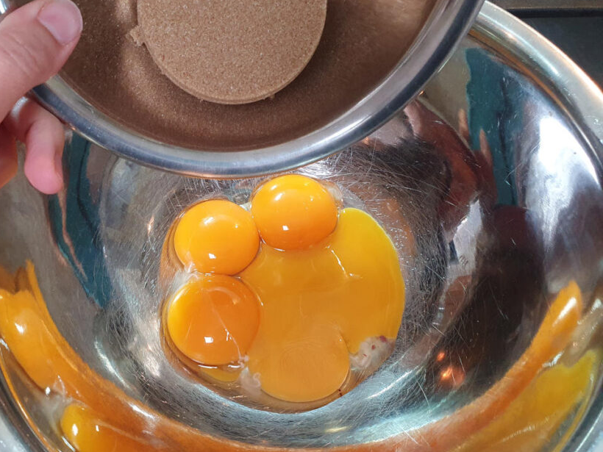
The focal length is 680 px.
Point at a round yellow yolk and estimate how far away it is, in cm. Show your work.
Location: (213, 320)
Endpoints: (169, 332), (258, 306)
Size in the image = sqrt((258 - 169)**2 + (332 - 306)**2) = 93 px
True size ~ 3.9 cm
Depth = focal length * true size / size in the image = 680 * 3.9 / 93 = 28.5 cm
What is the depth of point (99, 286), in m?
0.278
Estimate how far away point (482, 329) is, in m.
0.268
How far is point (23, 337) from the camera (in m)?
0.233
